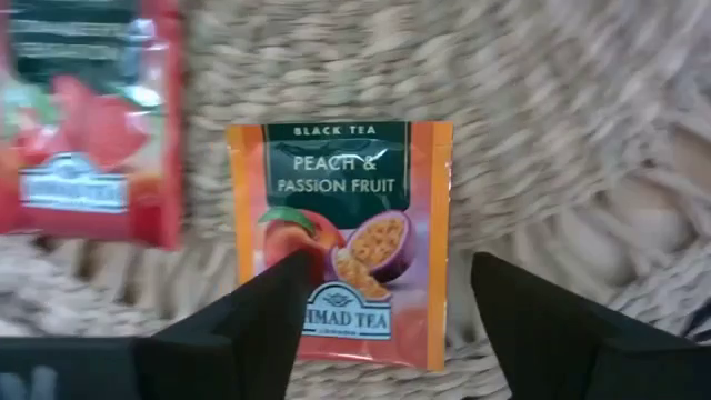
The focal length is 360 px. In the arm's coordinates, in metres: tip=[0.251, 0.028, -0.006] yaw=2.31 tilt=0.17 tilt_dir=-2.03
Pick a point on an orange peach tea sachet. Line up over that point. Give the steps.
Orange peach tea sachet: pixel (340, 240)
Spot straight below the gripper: (391, 263)
Offset right in the picture ≈ -0.016 m
Offset up in the picture ≈ 0.008 m
Picture right, in the arm's axes = (cos(yaw), sin(yaw)) = (cos(2.31), sin(2.31)) = (-0.674, 0.739)
Picture up, in the arm's axes = (-sin(yaw), cos(yaw)) = (-0.739, -0.674)
Move = offset right * picture right + offset up * picture up = -0.016 * (-0.674, 0.739) + 0.008 * (-0.739, -0.674) = (0.005, -0.017) m
Target = tip + move = (0.251, 0.028) + (0.005, -0.017) = (0.256, 0.011) m
Length of the move = sqrt(0.005^2 + (-0.017)^2) = 0.018 m
Lined up already (within 0.02 m)? 0.018 < 0.02, so yes
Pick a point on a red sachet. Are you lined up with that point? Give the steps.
Red sachet: pixel (90, 122)
Spot straight below the gripper: (391, 263)
Offset right in the picture ≈ -0.093 m
Offset up in the picture ≈ 0.042 m
Picture right, in the arm's axes = (cos(yaw), sin(yaw)) = (cos(2.31), sin(2.31)) = (-0.674, 0.739)
Picture up, in the arm's axes = (-sin(yaw), cos(yaw)) = (-0.739, -0.674)
Move = offset right * picture right + offset up * picture up = -0.093 * (-0.674, 0.739) + 0.042 * (-0.739, -0.674) = (0.032, -0.097) m
Target = tip + move = (0.251, 0.028) + (0.032, -0.097) = (0.283, -0.069) m
Length of the move = sqrt(0.032^2 + (-0.097)^2) = 0.102 m
Lined up (within 0.02 m)? 0.102 >= 0.02, so no
